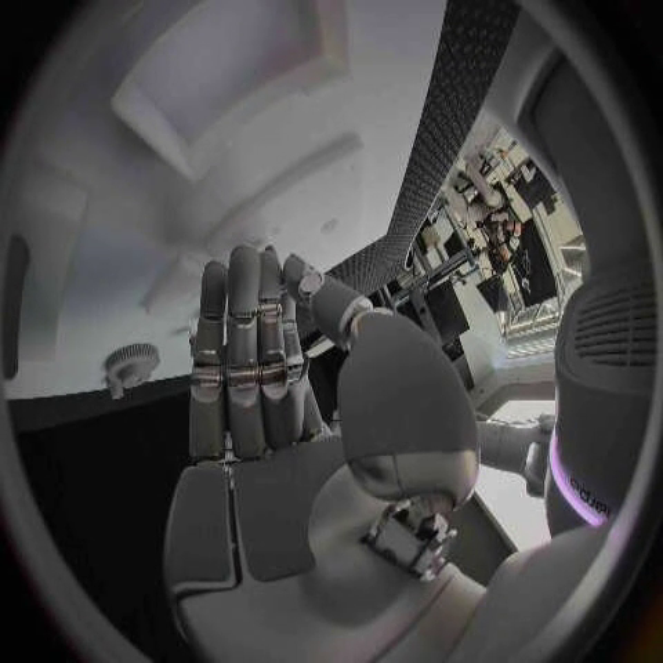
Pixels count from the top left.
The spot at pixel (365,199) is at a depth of one hundred forty-nine millimetres.
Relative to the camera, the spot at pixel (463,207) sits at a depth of one thousand eight hundred fifty-three millimetres.
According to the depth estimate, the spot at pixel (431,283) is one thousand one hundred seventy-two millimetres from the camera.
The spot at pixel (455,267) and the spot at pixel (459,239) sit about two hundred twenty-six millimetres from each other.
